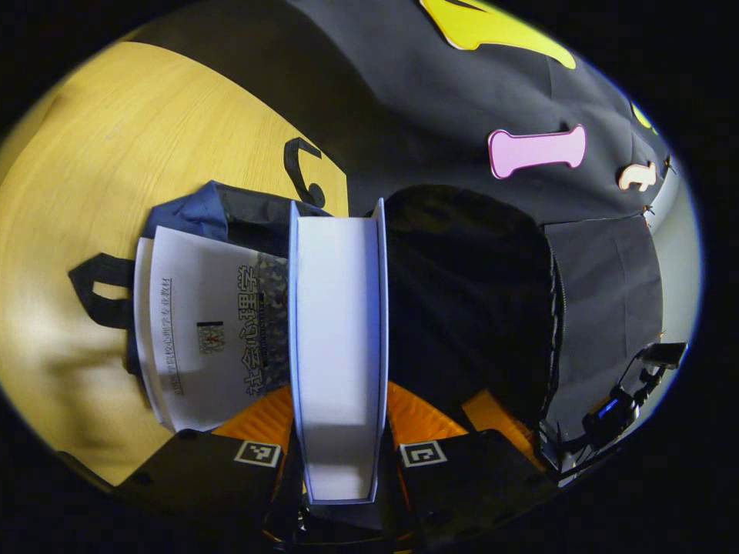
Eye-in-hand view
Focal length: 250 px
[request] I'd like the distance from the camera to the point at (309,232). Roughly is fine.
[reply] 10 cm
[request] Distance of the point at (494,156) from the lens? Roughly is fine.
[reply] 40 cm
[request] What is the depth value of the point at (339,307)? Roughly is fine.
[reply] 10 cm
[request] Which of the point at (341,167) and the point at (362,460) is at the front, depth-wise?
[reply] the point at (362,460)
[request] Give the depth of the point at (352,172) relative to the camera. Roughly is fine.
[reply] 52 cm
